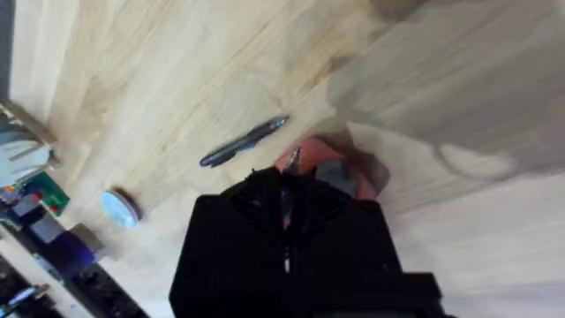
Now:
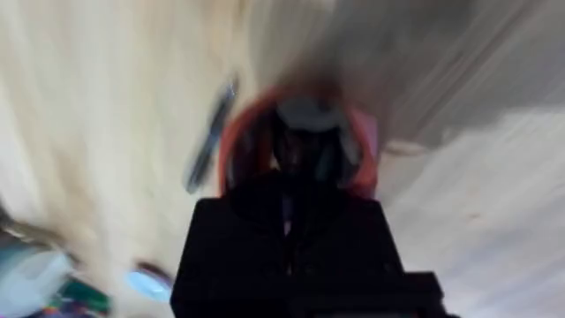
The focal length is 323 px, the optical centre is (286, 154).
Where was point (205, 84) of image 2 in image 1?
[261, 104]
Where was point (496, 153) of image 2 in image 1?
[440, 252]
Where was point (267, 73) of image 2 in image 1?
[314, 124]
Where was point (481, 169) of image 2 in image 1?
[426, 256]
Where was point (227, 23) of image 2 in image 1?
[303, 79]
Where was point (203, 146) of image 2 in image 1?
[233, 141]
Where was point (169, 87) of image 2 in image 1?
[230, 90]
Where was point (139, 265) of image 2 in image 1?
[117, 190]
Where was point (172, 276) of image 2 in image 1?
[142, 210]
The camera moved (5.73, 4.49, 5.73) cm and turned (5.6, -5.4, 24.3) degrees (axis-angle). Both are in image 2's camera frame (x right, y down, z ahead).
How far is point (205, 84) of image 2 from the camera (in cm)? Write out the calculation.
In image 1: (261, 104)
Lens distortion: small
Corrected for the turn = (261, 104) rotated by (-5.6, 5.4, -24.3) degrees = (279, 143)
Parallax in x = 279 - 205 = 74 px
Pixels from centre = 279 - 286 = -7 px
Depth = (focal length * move right - pixels from centre * move ahead) / parallax = (323 * 5.73 - (-7) * 5.73) / 74 = (1850.79 - (-40.11)) / 74 = 1890.9 / 74 = 25.6 cm
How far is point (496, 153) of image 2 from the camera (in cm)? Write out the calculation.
In image 1: (440, 252)
Lens distortion: small
Corrected for the turn = (440, 252) rotated by (-5.6, 5.4, -24.3) degrees = (520, 207)
Parallax in y = 207 - 153 = 54 px
Pixels from centre = 207 - 154 = 53 px
Depth = (focal length * move down - pixels from centre * move ahead) / parallax = (323 * 4.49 - 53 * 5.73) / 54 = (1450.27 - 303.69) / 54 = 1146.58 / 54 = 21.2 cm
